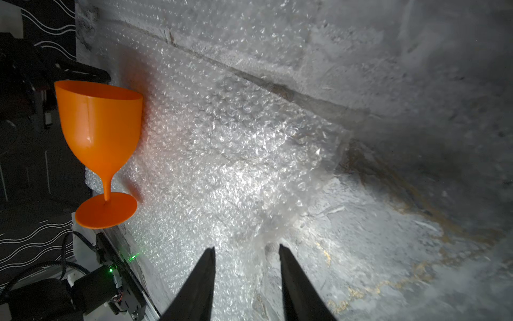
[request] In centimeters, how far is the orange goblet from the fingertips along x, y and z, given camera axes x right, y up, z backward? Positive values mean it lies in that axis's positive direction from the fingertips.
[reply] (-16.3, 9.8, -10.0)
